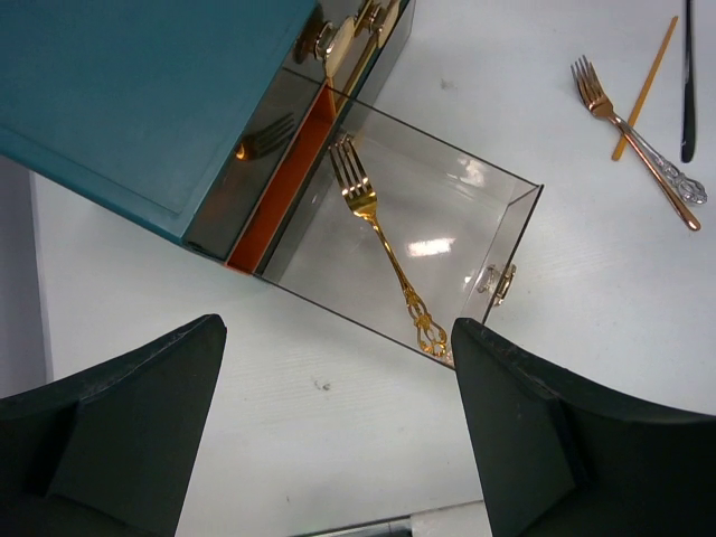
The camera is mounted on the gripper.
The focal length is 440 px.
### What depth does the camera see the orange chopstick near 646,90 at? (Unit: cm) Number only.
47.9

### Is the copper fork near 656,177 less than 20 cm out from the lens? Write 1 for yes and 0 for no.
0

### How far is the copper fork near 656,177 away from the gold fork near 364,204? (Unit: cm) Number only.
33.7

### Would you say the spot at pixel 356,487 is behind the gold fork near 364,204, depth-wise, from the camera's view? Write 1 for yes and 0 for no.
1

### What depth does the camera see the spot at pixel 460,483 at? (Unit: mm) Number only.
432

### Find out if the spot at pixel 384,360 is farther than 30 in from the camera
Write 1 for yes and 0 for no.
0

